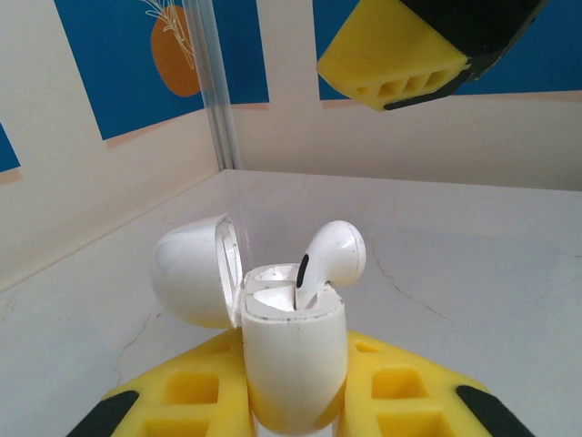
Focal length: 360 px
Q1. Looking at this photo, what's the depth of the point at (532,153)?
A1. 54.7 centimeters

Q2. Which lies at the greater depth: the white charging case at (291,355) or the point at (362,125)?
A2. the point at (362,125)

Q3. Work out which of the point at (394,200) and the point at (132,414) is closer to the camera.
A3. the point at (132,414)

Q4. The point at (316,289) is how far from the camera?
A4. 7.8 centimeters

